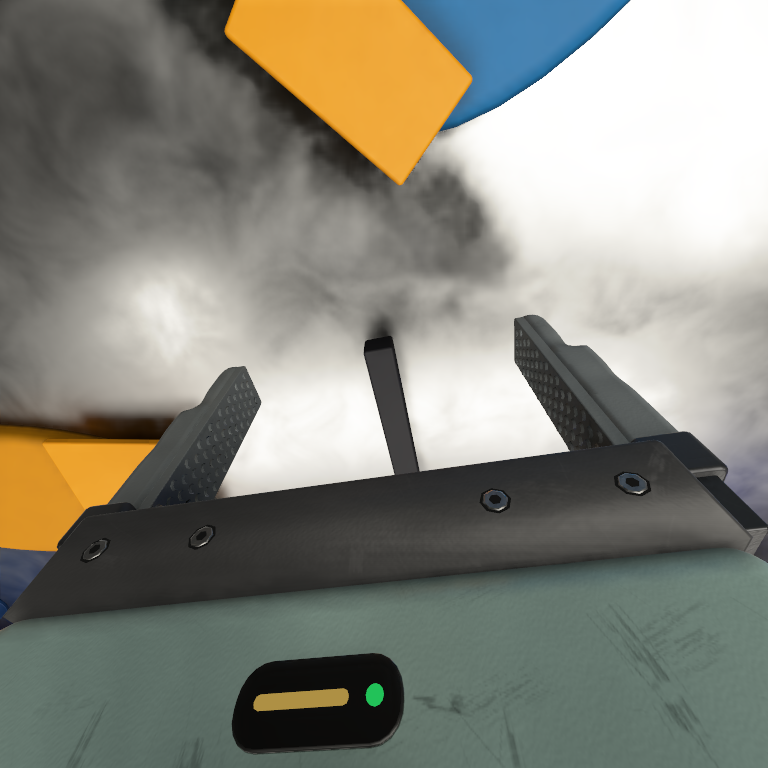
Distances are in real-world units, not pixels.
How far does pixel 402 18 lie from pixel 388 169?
5.1 centimetres

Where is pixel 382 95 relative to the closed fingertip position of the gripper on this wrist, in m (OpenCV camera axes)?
(0.002, -0.113, 0.001)

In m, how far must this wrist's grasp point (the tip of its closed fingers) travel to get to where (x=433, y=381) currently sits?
0.13

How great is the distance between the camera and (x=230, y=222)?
0.704 feet

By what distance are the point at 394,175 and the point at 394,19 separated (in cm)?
5.3

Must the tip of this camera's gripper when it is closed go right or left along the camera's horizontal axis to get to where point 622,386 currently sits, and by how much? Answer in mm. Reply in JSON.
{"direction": "right", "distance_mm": 64}

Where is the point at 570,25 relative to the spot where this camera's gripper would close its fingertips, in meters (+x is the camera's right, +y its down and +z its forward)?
(0.079, -0.140, -0.002)

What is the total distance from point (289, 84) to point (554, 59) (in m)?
0.12

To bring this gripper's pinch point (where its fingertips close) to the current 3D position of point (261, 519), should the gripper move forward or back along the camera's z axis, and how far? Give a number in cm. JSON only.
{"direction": "back", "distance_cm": 8.9}

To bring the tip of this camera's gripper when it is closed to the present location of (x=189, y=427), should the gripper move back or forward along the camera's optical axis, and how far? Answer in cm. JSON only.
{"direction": "back", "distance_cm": 3.5}

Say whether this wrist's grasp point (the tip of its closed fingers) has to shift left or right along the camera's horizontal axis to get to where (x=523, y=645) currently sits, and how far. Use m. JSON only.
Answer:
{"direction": "right", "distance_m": 0.018}

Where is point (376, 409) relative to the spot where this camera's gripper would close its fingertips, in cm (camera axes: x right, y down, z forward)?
(-0.4, 2.9, 13.5)

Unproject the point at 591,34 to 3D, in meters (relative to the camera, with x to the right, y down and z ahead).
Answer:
(0.089, -0.149, 0.155)

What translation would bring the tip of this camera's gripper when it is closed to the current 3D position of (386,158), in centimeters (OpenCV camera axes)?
(0.3, -9.4, 1.3)

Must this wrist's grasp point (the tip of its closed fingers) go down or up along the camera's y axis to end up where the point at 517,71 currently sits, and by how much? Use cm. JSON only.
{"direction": "up", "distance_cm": 12.8}

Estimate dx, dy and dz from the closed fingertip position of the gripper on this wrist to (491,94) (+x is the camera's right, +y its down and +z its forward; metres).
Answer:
(0.050, -0.121, 0.010)

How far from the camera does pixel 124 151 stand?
0.20 meters

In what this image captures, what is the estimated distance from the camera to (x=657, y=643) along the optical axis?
0.04 meters

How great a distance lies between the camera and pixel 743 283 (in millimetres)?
233

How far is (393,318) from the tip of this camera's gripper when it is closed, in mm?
101
